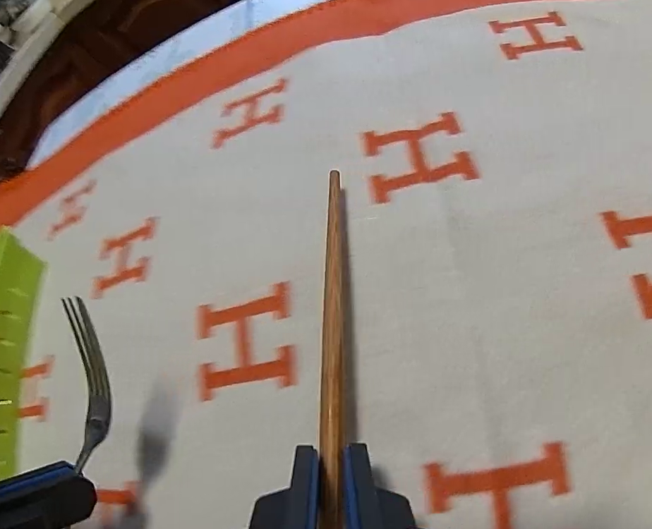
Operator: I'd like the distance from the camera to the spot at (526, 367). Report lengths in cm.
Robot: Its depth is about 13 cm.
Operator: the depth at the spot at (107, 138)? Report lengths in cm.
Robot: Close to 34 cm.
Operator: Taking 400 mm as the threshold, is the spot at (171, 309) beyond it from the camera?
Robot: Nope.
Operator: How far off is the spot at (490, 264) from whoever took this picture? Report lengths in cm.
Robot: About 15 cm from the camera.
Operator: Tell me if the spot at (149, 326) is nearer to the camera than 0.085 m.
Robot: Nope.
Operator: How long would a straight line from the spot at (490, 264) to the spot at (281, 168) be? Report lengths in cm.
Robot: It's about 12 cm.
